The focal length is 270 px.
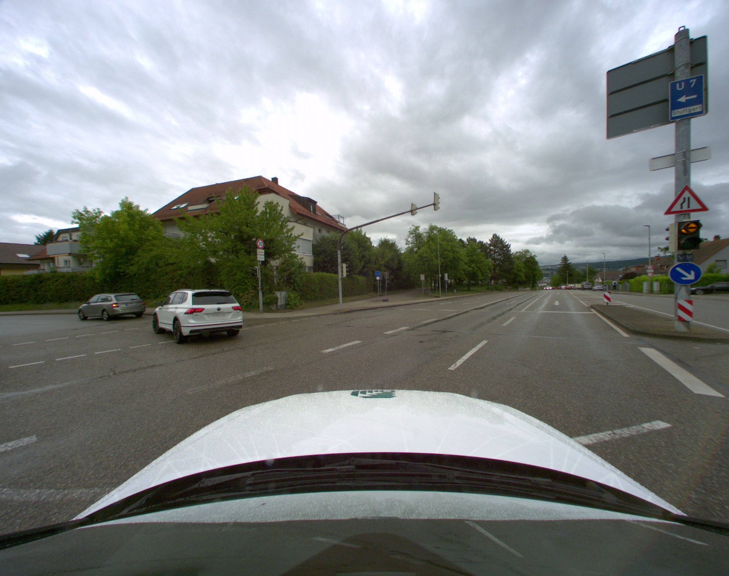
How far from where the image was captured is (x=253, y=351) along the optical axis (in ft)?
23.0

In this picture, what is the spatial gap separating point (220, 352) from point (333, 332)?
11.8ft

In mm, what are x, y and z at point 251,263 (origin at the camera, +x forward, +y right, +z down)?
(17109, -7420, -1441)

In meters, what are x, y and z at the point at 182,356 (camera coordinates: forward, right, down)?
(6.84, -4.68, 1.73)

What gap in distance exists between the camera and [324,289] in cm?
2360

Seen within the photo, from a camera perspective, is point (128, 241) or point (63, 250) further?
point (63, 250)

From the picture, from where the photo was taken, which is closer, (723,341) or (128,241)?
(723,341)

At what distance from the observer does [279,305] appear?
17.1 m

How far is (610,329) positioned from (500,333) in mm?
3553

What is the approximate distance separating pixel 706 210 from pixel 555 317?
5.63 metres

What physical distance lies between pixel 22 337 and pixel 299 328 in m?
9.97

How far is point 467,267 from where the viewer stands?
154ft

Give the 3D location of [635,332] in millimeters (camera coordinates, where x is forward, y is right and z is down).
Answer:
(7760, 7560, 1284)

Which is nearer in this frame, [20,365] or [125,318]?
[20,365]

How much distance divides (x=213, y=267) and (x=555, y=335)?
19.5 m

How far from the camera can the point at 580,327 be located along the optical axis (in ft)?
29.8

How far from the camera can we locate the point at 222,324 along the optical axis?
322 inches

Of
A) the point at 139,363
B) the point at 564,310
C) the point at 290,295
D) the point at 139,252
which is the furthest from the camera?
the point at 139,252

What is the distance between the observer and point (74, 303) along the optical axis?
2468cm

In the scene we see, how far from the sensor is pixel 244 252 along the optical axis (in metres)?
17.2

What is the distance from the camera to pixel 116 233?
23578mm

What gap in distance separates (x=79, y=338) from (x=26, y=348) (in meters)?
1.42

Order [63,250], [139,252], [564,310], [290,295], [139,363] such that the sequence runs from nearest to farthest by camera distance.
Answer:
[139,363], [564,310], [290,295], [139,252], [63,250]
